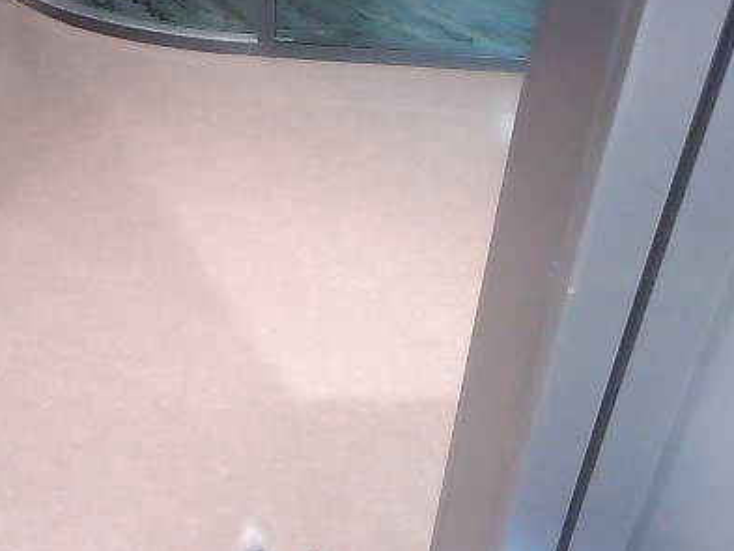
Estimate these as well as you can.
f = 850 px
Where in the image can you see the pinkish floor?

x=90, y=284

